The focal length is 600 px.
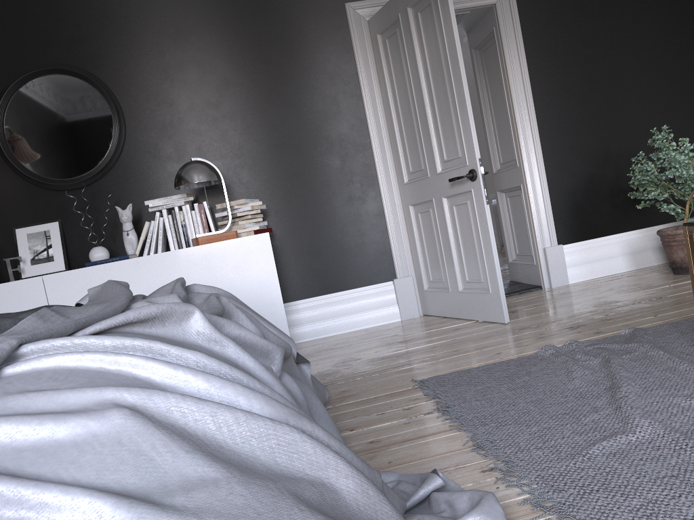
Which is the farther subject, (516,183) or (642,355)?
(516,183)

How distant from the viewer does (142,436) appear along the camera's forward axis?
34.7 inches

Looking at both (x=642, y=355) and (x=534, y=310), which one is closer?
(x=642, y=355)

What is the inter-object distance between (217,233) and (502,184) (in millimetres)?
2707

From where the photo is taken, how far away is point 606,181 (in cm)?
506

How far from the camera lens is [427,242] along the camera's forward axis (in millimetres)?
4625

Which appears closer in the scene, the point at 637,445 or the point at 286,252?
the point at 637,445

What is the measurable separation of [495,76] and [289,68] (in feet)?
6.02

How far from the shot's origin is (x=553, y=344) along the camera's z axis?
10.3 ft

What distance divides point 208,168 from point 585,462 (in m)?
3.02

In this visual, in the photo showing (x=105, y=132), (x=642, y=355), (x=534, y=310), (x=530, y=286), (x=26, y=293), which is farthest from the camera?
(x=530, y=286)

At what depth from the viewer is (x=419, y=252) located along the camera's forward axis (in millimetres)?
4741

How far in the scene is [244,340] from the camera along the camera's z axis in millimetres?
1822

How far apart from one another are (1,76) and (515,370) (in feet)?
13.5

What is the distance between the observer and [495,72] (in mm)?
5222

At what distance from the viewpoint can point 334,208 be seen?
4.75 m

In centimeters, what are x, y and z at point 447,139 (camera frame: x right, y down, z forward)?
(69, -90, 410)

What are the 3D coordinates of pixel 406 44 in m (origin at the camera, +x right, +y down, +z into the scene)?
(0.43, -1.62, 4.28)

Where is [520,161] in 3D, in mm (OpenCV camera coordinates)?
(1443, -918, 4988)

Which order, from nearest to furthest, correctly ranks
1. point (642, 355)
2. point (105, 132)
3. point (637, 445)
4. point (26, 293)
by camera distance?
point (637, 445), point (642, 355), point (26, 293), point (105, 132)

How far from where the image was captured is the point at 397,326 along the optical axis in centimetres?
459

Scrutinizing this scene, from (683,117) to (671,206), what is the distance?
1296mm

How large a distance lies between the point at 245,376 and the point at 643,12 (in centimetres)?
522
